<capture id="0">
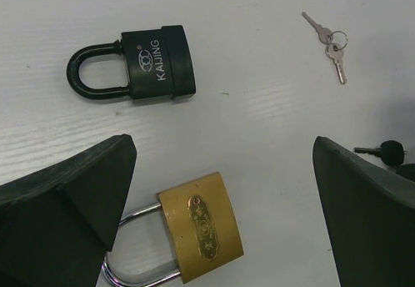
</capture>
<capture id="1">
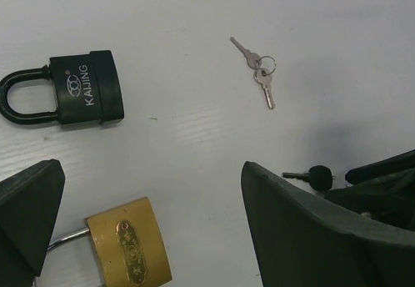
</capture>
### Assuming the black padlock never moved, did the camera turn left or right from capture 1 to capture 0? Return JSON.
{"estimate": "left"}

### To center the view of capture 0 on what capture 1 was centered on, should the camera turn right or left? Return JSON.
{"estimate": "right"}

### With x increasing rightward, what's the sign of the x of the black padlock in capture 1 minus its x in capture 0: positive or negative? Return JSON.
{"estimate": "negative"}

